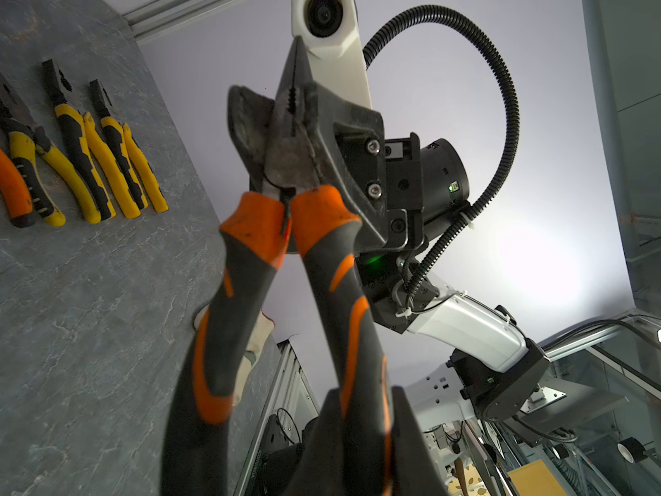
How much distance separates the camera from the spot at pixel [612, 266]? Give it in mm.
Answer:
Maybe 656 mm.
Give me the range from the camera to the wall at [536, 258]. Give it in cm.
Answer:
Somewhere near 65.7 cm.
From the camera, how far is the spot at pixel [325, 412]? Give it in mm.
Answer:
I'd estimate 74 mm.
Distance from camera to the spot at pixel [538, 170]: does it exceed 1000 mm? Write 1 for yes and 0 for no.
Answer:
0
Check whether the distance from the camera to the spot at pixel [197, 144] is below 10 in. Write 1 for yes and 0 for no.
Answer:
0
